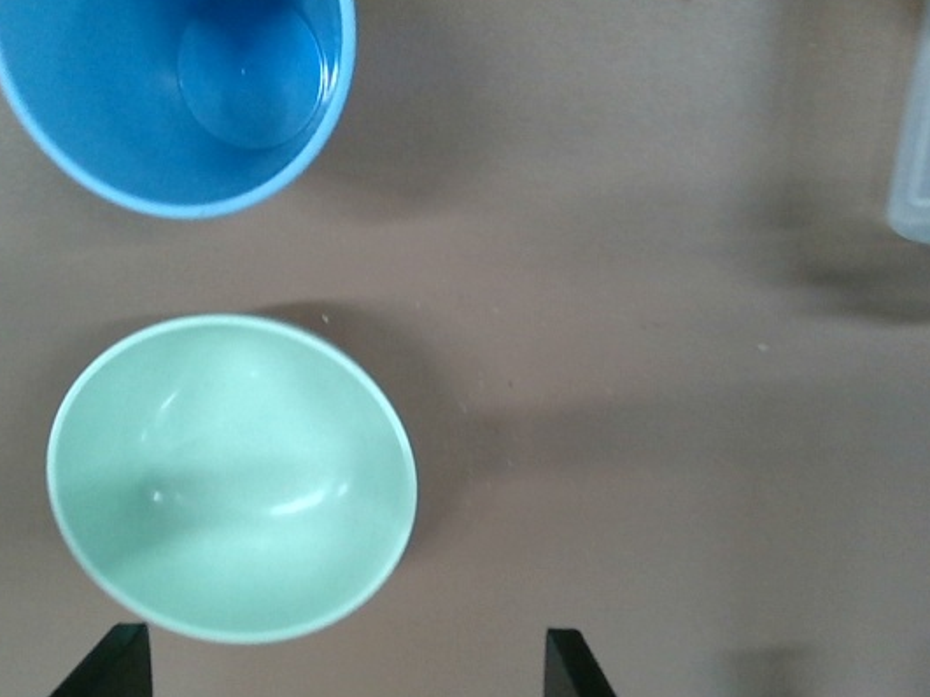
1. In this image, which way should the gripper move vertically to get farther from the blue bowl located at (x=181, y=95)? Answer up or down.
down
2. Can you tell if your hand is to the right of the blue bowl located at (x=181, y=95)? Write 1 for yes and 0 for no.
1
3. Which direction in the image, down or up, should the green bowl located at (x=232, y=480) be moved toward the blue bowl located at (x=181, y=95)?
up
4. Horizontally speaking, does the green bowl located at (x=232, y=480) need to move left or right to be in the middle of the image?
right
